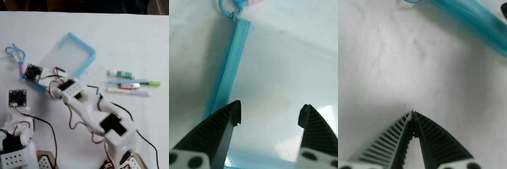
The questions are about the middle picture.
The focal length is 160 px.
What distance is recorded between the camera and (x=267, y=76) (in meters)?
0.160

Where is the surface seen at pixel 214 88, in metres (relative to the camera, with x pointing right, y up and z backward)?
(-0.037, -0.004, -0.148)

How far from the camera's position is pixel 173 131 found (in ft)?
0.444

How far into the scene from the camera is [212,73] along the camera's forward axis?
5.82 inches

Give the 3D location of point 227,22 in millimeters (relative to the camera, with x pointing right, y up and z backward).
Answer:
(-25, 60, -154)

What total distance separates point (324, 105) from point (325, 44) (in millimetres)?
68

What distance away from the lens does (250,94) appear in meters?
0.155

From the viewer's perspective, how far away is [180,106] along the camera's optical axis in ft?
0.454

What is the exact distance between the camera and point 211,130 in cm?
9.7

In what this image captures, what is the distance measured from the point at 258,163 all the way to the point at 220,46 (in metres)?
0.118

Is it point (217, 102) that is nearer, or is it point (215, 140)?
point (215, 140)

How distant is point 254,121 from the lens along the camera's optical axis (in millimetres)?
155

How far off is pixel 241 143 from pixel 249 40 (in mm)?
99

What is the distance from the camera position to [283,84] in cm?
16.4

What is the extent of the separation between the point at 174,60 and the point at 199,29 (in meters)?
0.036

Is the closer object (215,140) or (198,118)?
(215,140)

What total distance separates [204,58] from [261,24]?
0.221ft

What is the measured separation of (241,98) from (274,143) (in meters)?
0.057

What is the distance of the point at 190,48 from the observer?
0.467 feet

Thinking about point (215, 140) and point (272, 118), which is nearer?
point (215, 140)

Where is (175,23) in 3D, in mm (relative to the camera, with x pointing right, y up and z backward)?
(-69, 54, -139)
